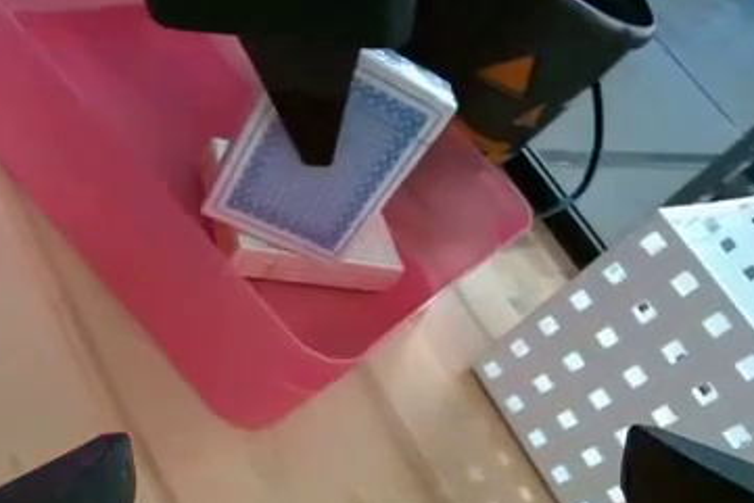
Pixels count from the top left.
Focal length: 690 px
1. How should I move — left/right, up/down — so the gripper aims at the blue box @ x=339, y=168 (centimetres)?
left 0.8 cm, up 2.9 cm
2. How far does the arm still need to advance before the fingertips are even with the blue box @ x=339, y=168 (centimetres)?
approx. 18.5 cm
